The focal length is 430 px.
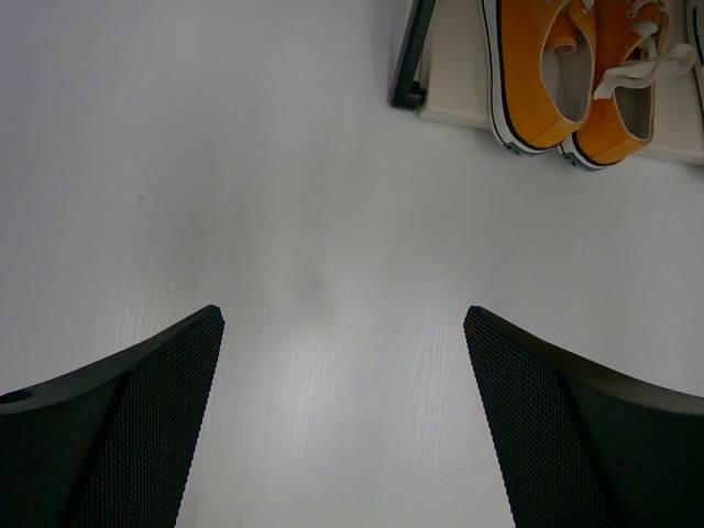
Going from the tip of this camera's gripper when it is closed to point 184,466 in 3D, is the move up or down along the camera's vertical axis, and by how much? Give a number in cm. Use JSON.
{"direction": "down", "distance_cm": 3.6}

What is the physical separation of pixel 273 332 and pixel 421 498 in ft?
0.678

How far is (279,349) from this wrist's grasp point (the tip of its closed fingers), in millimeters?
237

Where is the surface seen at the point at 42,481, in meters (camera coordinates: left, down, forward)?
(0.046, 0.032, 0.063)

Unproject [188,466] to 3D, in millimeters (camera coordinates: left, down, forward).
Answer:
(46, 56, 120)

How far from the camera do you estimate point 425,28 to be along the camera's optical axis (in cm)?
34.0

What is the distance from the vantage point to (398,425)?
1.285ft

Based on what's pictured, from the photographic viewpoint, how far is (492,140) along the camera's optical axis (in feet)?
1.356

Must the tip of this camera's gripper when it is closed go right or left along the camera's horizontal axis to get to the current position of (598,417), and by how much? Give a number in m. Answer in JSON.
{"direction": "right", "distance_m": 0.045}

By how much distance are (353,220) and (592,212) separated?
0.246 metres

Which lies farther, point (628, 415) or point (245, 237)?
point (245, 237)

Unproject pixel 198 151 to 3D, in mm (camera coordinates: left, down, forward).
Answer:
(130, -97, 363)

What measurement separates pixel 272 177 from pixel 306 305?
0.115 metres

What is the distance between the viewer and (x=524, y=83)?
0.339m

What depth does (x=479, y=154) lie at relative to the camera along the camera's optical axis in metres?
0.411

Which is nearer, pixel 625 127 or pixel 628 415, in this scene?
pixel 628 415

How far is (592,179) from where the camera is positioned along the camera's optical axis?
1.422ft

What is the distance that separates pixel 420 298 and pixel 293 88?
8.64 inches

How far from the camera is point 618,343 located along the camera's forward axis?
0.437 meters

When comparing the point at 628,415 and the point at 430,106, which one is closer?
the point at 628,415

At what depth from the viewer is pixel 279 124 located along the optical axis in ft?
1.234

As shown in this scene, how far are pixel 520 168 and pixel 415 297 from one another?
0.164 m

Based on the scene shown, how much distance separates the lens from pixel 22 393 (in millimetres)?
76

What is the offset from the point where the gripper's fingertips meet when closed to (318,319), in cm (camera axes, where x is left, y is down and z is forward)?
(2.7, 2.8, 23.0)

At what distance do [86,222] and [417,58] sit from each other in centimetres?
30.2
